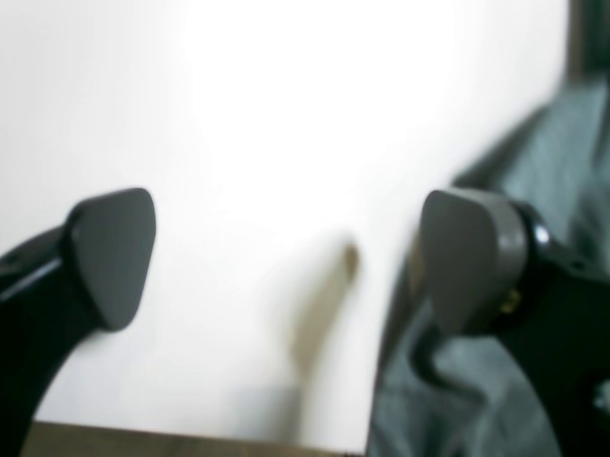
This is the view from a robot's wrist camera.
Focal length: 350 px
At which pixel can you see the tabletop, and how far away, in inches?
(258, 126), 4.6 inches
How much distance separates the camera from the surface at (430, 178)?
5.6 inches
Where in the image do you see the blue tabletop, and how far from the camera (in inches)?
blue tabletop not visible
